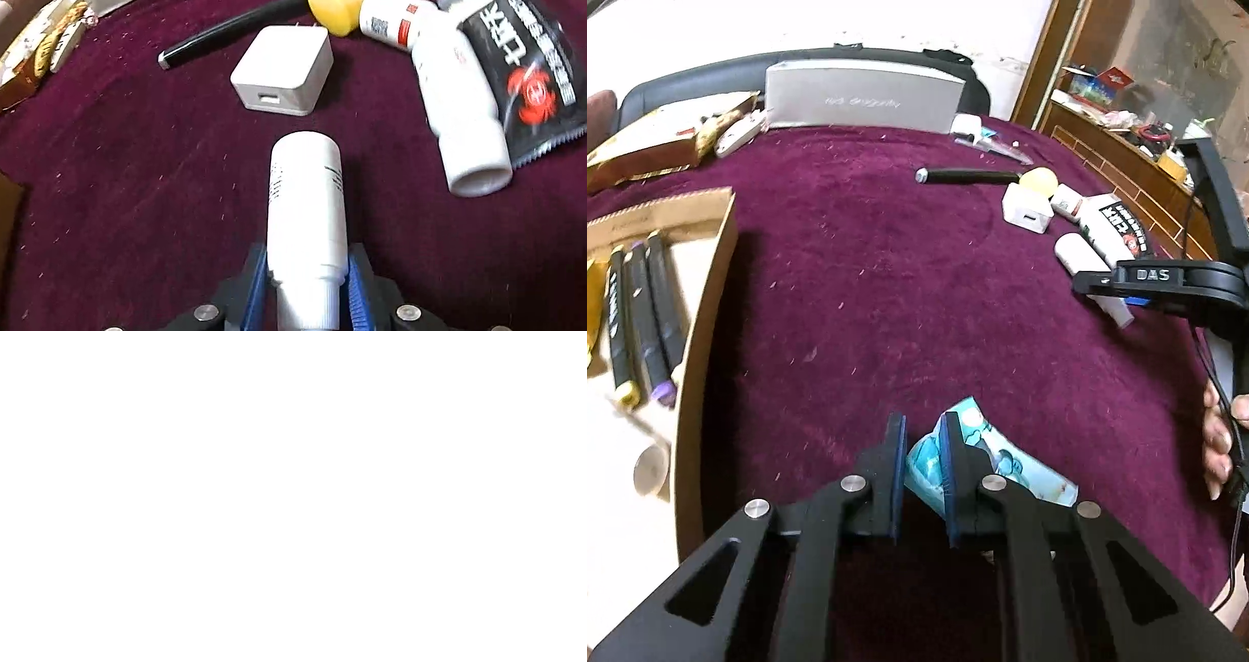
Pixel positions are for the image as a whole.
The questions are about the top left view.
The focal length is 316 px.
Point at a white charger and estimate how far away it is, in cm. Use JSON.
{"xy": [284, 78], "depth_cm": 15.5}
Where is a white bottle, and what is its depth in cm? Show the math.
Pixel: (305, 197)
Opposite edges: (267, 263), (348, 258)
Size in the image = sqrt((348 - 267)^2 + (263 - 258)^2) = 81 px
Actual size: about 2.8 cm
Depth = focal length * actual size / size in the image = 316 * 2.8 / 81 = 10.9 cm
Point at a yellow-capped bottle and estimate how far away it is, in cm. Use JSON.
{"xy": [372, 11], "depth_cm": 16.0}
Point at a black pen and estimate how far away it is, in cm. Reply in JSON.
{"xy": [229, 27], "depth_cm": 21.3}
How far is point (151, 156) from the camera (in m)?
0.183
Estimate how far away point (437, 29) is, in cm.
13.8
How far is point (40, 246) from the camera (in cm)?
17.4
